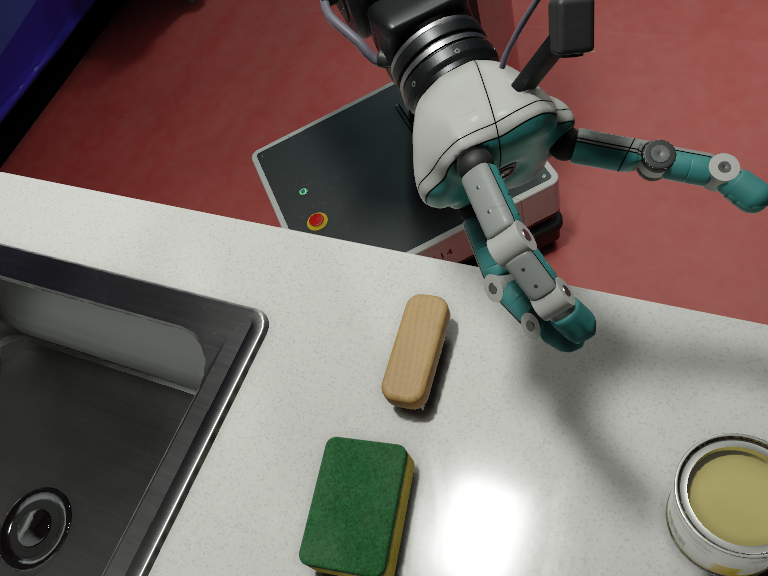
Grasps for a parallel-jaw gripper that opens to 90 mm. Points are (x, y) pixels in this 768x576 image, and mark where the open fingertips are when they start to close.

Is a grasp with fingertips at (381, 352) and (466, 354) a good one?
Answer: Yes

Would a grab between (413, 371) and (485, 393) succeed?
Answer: No

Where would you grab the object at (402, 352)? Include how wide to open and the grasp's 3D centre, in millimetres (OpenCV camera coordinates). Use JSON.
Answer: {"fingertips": [[388, 354], [455, 365]], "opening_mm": 58, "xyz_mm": [31, 59, 594]}

